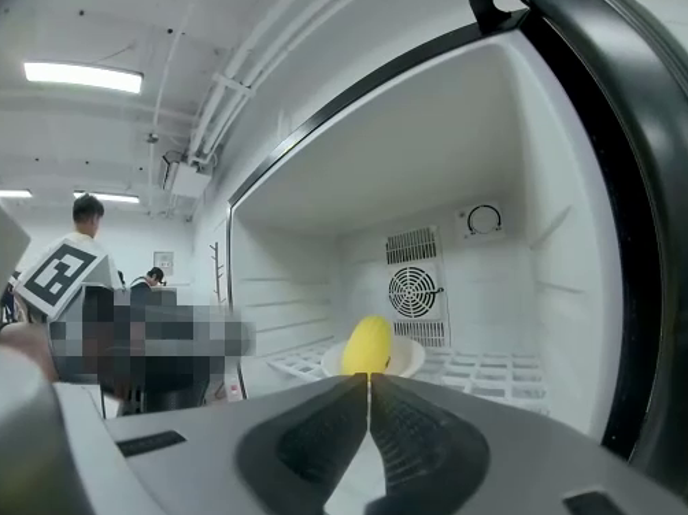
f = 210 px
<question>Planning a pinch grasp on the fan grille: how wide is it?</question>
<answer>8.0 cm</answer>
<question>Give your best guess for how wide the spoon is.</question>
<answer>no spoon in view</answer>
